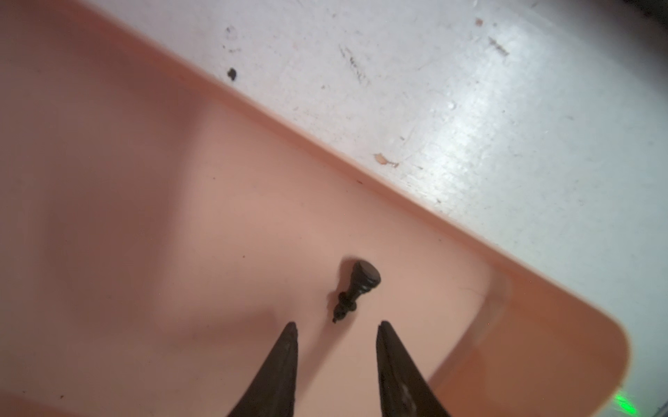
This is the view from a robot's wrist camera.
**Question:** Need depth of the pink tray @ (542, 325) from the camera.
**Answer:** Approximately 9.9 centimetres.

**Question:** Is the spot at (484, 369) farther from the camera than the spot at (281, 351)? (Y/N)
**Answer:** Y

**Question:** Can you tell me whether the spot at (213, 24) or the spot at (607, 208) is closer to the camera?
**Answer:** That would be the spot at (213, 24).

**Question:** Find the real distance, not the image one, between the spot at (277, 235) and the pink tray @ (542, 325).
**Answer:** I get 11.8 centimetres.

